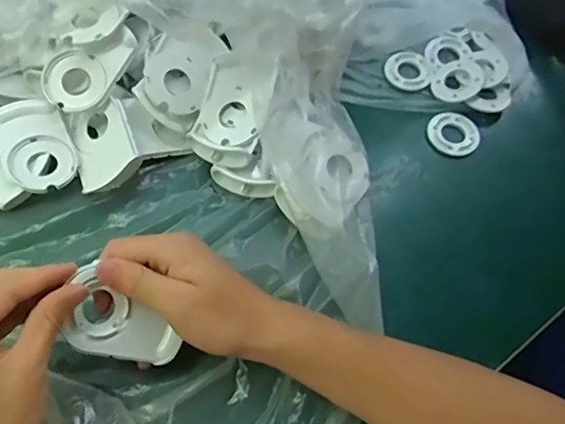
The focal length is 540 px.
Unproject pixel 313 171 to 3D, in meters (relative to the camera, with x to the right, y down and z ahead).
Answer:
(0.024, -0.032, 0.428)

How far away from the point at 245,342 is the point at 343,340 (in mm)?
60

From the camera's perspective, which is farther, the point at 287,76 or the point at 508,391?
the point at 287,76

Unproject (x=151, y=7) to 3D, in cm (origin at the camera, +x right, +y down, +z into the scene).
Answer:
(-8.5, -13.2, 34.1)

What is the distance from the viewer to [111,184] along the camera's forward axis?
16.25 inches

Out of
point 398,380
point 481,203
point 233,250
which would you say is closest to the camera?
point 398,380

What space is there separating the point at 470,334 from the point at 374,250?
0.094 meters

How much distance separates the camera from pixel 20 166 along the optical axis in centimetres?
41.0

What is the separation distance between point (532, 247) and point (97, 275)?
344 millimetres

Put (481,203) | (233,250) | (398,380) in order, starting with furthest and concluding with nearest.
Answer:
(481,203) → (233,250) → (398,380)

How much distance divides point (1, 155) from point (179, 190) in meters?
0.146

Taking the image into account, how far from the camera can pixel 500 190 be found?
478 millimetres

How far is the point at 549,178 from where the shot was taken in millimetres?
494

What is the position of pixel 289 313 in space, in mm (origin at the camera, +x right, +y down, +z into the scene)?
(4, 65, 344)

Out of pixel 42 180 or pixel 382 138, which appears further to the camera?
pixel 382 138

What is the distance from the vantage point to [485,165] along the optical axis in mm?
487

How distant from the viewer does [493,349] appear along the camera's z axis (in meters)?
0.415

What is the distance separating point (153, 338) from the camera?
343mm

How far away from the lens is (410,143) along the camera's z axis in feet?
1.601

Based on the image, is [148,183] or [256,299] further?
[148,183]

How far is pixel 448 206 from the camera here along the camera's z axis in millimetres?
467

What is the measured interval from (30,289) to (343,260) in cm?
21.6

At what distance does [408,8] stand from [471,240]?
9.24 inches
